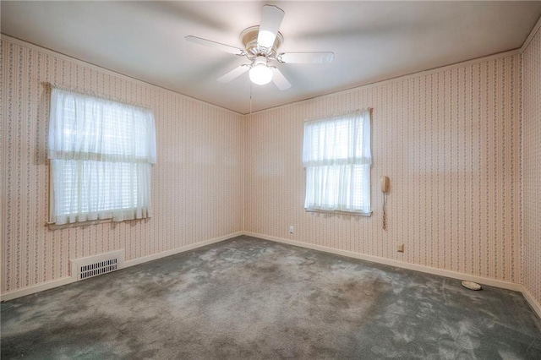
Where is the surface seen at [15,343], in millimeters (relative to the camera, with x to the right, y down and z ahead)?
(-1851, 1188, 1697)

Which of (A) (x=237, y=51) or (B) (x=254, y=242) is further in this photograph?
(B) (x=254, y=242)

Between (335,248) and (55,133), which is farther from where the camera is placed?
(335,248)

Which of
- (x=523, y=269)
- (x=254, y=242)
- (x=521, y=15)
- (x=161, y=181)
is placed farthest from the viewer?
(x=254, y=242)

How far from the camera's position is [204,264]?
10.8 feet

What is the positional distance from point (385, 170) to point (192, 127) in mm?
3210

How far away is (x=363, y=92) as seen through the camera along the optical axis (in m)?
3.57

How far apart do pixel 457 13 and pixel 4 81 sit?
4287mm

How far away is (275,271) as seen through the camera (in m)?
3.06

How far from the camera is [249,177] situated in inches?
198

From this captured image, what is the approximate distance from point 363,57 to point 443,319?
9.02 ft

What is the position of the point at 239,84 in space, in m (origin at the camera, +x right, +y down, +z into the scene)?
(-0.46, -1.42, 3.46)

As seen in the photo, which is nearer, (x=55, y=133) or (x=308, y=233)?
(x=55, y=133)

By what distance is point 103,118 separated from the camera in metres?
2.97

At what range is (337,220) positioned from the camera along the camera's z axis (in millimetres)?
3814

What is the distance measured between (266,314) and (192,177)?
2.73 meters

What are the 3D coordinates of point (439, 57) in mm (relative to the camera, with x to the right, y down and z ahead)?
(1953, -1424, 2707)

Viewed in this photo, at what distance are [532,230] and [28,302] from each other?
4.94 meters

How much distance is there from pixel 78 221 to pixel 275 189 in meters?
3.02

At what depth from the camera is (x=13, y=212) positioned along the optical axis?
2371 mm

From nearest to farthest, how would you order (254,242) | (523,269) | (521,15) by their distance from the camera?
(521,15) → (523,269) → (254,242)

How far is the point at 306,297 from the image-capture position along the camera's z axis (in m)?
2.38

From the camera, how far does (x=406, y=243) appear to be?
320 centimetres
